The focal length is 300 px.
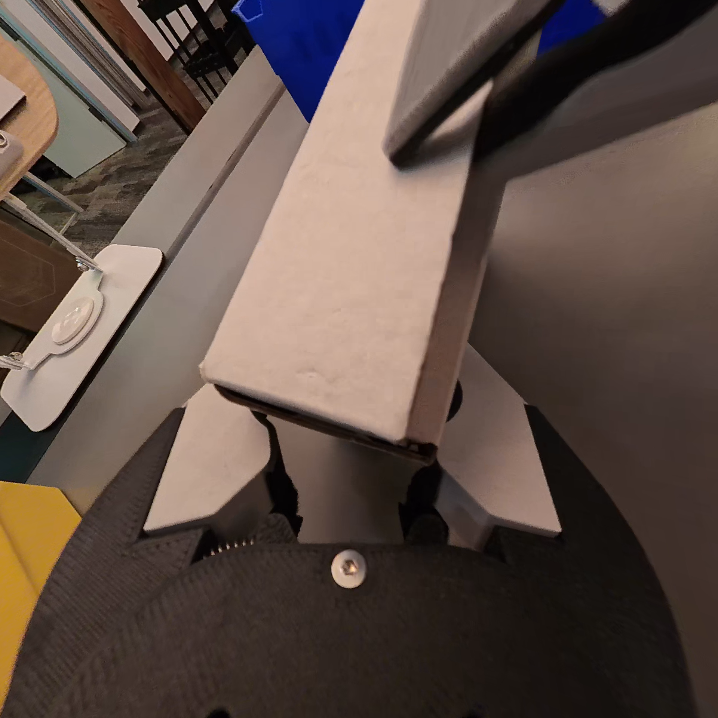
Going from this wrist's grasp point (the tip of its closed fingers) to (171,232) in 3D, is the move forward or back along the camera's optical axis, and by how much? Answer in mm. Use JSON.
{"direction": "forward", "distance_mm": 214}

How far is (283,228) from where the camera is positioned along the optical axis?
0.071m

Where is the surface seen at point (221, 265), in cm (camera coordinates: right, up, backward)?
(-13.5, 9.2, -29.6)

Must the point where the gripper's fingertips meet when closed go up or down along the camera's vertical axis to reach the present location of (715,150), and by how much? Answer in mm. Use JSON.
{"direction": "up", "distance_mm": 95}

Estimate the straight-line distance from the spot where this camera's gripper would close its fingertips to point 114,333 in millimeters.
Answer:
306

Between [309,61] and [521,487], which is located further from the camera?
[309,61]

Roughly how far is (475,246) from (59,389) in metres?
0.419

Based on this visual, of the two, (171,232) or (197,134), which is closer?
(171,232)

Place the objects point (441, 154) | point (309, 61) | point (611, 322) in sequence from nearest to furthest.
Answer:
1. point (441, 154)
2. point (611, 322)
3. point (309, 61)

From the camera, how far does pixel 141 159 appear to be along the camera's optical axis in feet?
9.198

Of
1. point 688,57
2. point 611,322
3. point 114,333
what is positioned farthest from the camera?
point 114,333

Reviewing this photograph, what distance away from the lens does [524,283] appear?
170mm

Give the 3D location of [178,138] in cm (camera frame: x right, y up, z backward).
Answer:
(-156.8, 191.3, -261.8)

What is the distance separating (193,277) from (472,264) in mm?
314

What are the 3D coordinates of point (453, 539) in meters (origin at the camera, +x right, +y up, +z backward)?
(0.023, -0.043, -0.072)

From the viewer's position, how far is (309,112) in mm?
322

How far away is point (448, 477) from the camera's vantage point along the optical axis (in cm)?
6.9

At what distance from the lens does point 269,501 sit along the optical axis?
7.5 centimetres

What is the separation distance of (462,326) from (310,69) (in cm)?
34.5

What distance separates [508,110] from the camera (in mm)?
49

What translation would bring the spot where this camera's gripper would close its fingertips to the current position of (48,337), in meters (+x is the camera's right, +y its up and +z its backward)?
(-0.376, 0.012, -0.212)

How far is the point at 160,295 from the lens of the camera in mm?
317

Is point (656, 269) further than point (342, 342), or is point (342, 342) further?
point (656, 269)

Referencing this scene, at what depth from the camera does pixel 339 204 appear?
0.069 metres

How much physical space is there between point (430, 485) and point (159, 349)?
26.5cm

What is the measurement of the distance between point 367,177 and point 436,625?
85mm

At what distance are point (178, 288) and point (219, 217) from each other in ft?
0.312
